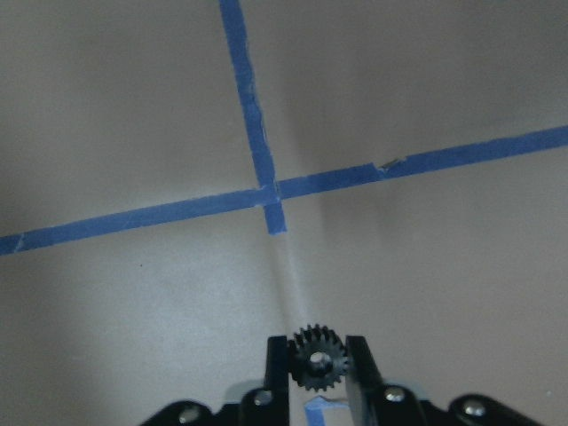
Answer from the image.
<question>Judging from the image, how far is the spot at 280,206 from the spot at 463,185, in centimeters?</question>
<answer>around 9.4 cm</answer>
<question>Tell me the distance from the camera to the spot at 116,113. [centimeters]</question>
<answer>around 20.6 cm</answer>
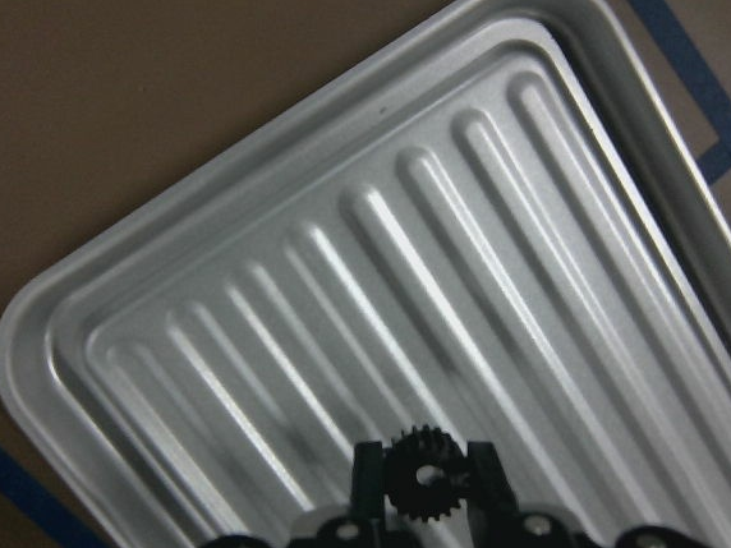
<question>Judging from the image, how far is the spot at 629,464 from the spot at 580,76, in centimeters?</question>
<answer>around 12.7 cm</answer>
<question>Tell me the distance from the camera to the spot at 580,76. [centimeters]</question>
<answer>around 17.9 cm</answer>
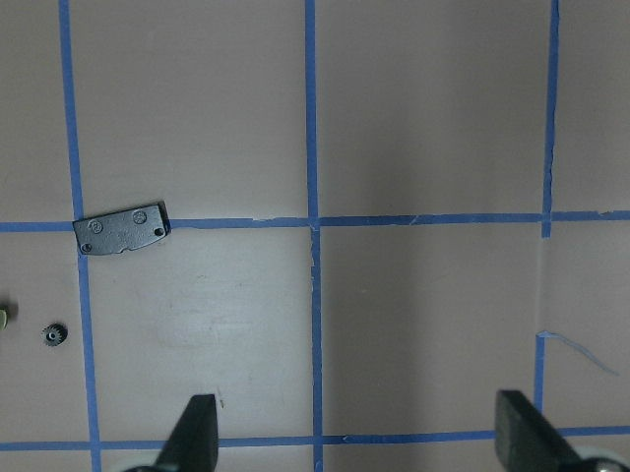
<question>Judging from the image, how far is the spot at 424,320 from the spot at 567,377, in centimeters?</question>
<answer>around 17.1 cm</answer>
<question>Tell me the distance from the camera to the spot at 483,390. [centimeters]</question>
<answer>around 49.6 cm</answer>
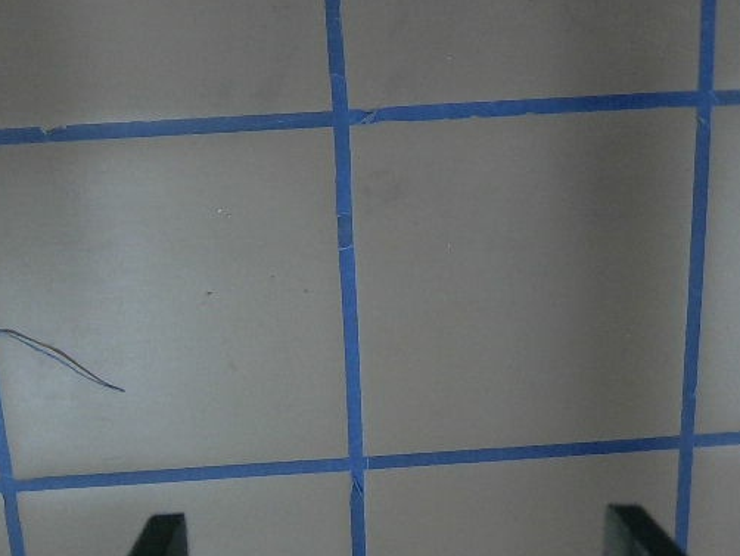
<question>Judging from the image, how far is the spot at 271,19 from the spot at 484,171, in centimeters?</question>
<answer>around 16.6 cm</answer>
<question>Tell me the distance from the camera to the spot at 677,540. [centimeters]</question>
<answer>around 52.0 cm</answer>
